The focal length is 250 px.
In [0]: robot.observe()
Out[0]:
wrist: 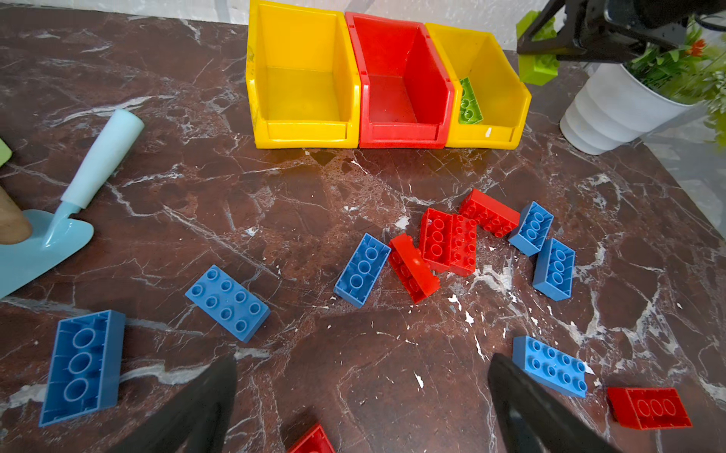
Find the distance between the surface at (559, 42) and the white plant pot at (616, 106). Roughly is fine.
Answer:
Roughly 10 in
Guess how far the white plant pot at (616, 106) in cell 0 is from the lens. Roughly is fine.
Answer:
Roughly 15 in
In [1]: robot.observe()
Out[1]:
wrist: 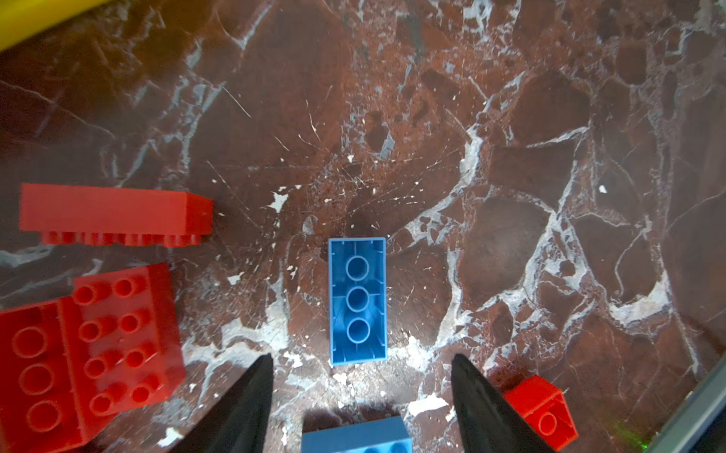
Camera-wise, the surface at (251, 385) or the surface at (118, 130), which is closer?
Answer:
The surface at (251, 385)
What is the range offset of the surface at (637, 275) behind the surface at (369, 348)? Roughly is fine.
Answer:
Roughly 2 in
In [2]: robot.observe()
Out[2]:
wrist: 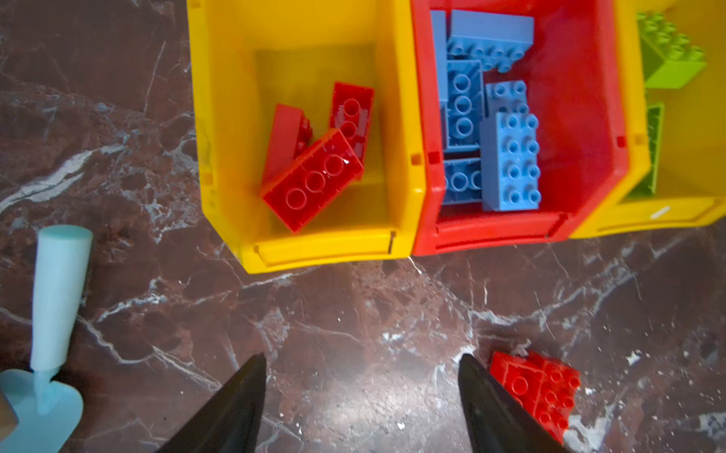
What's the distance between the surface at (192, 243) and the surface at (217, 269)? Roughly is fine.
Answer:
Roughly 1 in
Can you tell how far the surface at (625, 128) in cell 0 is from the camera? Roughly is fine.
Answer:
Roughly 15 in
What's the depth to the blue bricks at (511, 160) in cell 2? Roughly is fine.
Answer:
Roughly 7 in
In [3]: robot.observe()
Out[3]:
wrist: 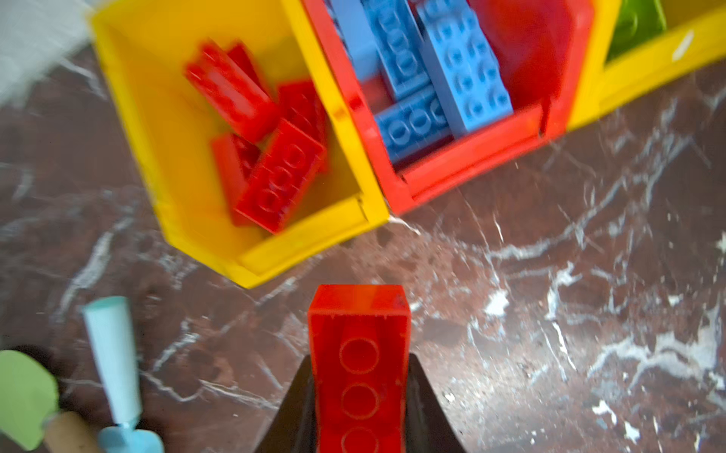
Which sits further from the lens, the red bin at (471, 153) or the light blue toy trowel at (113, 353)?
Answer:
The light blue toy trowel
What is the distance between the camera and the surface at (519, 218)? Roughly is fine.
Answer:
Roughly 8 in
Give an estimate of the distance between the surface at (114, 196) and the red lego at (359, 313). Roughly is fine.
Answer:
Roughly 11 in
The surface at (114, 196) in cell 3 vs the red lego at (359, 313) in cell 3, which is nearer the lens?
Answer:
The red lego at (359, 313) in cell 3
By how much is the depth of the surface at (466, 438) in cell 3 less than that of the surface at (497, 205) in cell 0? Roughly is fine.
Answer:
5 in
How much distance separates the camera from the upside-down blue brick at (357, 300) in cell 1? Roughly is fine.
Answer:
Roughly 6 in
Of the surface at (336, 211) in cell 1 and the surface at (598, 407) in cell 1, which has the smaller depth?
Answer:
The surface at (336, 211) in cell 1
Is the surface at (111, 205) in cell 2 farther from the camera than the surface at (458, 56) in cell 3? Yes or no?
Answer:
Yes
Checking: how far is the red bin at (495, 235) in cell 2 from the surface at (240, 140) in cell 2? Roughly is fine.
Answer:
Roughly 7 in
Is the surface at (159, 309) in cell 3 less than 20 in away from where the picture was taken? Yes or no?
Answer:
Yes
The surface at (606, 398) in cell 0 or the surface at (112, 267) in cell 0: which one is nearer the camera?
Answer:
The surface at (112, 267) in cell 0
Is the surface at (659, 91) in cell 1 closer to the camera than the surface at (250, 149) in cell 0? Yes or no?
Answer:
Yes
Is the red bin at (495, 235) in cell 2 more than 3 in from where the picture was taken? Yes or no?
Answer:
Yes
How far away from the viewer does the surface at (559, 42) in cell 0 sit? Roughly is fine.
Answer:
Roughly 9 in
